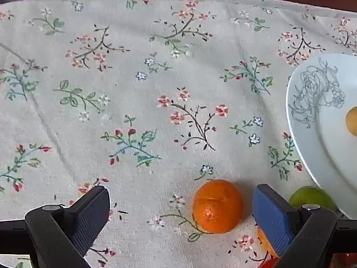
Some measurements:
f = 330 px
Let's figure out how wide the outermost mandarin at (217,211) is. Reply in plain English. The outermost mandarin at (217,211): about 1.3 inches.
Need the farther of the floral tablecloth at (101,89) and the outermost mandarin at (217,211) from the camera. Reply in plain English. Farther: the floral tablecloth
